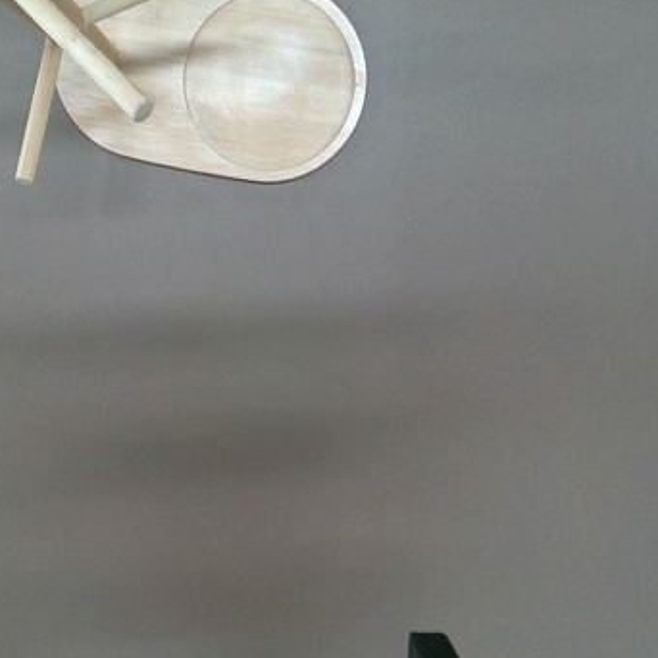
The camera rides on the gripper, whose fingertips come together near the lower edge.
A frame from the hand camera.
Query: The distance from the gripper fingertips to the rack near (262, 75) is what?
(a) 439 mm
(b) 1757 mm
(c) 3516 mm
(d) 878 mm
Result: (a)
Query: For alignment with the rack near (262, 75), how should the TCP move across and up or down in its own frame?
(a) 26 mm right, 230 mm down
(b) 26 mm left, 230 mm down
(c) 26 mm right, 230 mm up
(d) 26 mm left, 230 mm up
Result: (c)
